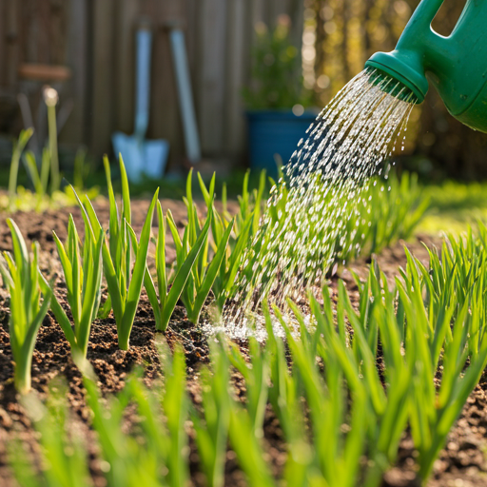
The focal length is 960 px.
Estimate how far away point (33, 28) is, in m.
4.771
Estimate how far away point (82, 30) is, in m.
4.940
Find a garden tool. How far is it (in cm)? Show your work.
Location: (136, 142)
Opposite edges: (140, 180), (144, 22)
Apparent size = sqrt((144 - 140)^2 + (180 - 22)^2) = 158 px
Actual size: about 80.4 cm
Depth = focal length * actual size / apparent size = 960 * 80.4 / 158 = 488.5 cm
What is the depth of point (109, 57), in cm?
500.2
